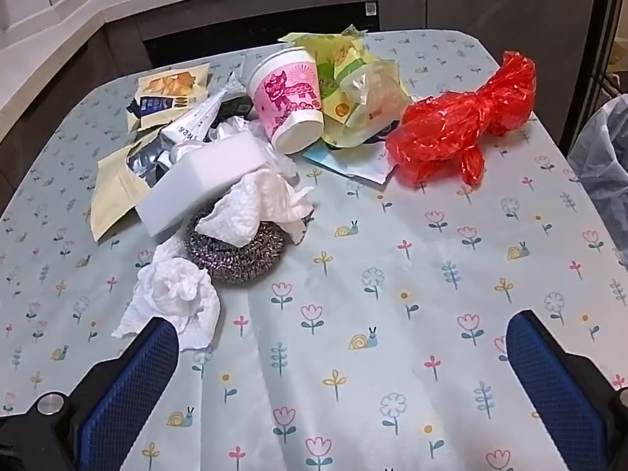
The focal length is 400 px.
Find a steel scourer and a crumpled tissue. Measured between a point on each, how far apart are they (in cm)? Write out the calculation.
Steel scourer: pixel (240, 255), depth ≈ 28.6 cm
Crumpled tissue: pixel (174, 297), depth ≈ 26.4 cm
Gap in the image plane ≈ 5.4 cm
Depth gap = 28.6 − 26.4 = 2.2 cm
Straight-line distance = √(gap in the image plane² + depth gap²) = √(5.4² + 2.2²) = 5.8 cm
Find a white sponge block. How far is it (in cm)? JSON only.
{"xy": [207, 183], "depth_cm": 26.3}
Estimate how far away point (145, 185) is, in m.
0.355
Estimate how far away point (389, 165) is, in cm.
36.2
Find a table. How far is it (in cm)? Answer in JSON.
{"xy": [403, 428], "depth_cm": 21.6}
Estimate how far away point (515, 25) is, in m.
0.941
